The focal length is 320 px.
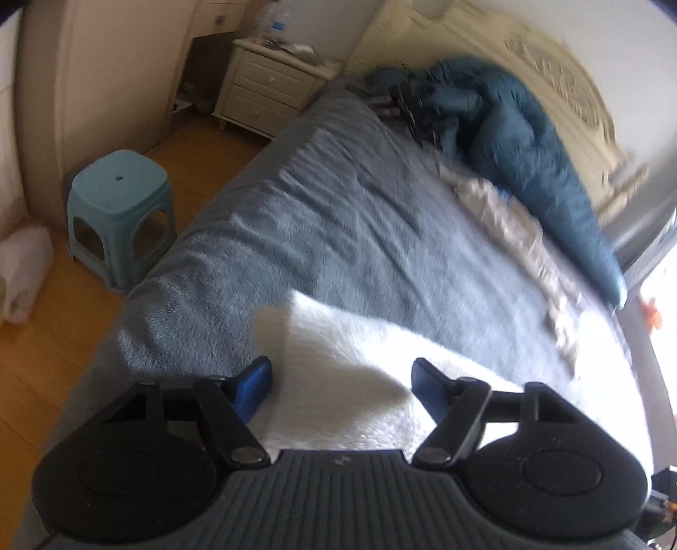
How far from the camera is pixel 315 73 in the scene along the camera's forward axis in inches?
43.69

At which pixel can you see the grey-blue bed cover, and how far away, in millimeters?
(339, 212), 523 millimeters

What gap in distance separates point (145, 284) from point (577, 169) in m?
1.943

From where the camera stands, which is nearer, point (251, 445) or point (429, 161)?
point (251, 445)

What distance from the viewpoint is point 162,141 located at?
3.588 feet

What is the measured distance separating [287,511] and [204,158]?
4.650ft

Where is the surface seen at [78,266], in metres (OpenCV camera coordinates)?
(-0.796, -0.067, 0.692)

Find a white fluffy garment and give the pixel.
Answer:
(359, 347)

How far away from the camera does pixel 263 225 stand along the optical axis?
42.6cm

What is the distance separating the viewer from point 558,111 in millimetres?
1134

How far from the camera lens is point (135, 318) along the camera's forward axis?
0.906 ft

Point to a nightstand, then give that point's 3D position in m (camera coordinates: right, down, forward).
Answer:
(262,89), at (-0.361, -0.897, 1.177)

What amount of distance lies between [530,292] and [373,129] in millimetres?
651

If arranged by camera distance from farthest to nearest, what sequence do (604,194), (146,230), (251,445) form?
(604,194)
(146,230)
(251,445)

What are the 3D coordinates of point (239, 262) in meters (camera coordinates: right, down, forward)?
(-0.127, -0.031, 0.369)

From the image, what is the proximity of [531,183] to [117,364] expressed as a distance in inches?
52.39

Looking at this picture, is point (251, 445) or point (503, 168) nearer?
point (251, 445)

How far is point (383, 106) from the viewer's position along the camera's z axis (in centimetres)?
100.0

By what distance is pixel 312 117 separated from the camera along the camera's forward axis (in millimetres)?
772

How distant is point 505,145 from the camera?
98.7 cm

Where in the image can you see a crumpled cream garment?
[507, 220]

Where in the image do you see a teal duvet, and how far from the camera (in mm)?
[528, 140], 1016 mm

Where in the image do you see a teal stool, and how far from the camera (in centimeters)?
(119,203), 60.7 centimeters
